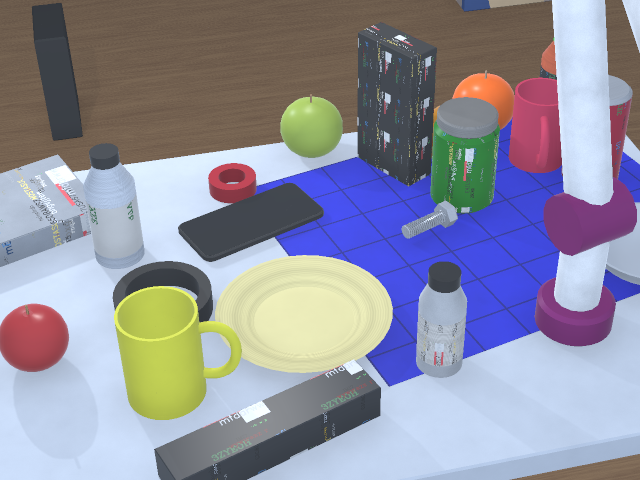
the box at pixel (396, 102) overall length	0.18 meters
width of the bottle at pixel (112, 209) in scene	0.05 meters
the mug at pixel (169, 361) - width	0.11 meters
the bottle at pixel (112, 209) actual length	0.14 meters
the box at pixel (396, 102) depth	1.27 meters
